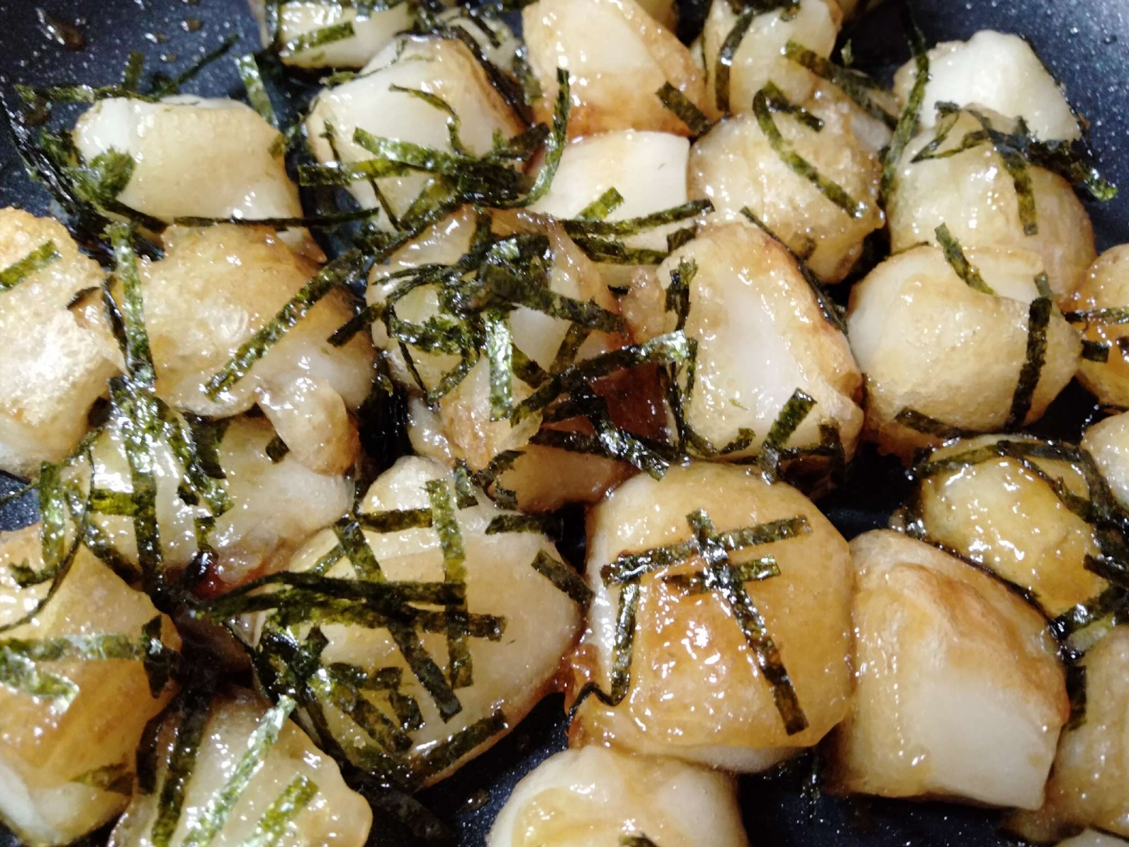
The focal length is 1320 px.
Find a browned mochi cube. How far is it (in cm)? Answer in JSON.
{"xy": [713, 619], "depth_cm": 15.2}
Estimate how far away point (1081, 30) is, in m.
0.197
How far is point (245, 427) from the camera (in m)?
0.166
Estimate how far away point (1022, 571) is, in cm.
16.4
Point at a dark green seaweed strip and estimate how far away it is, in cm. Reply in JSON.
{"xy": [747, 622], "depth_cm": 15.1}
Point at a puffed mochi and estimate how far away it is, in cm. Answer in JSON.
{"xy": [488, 601], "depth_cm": 15.8}
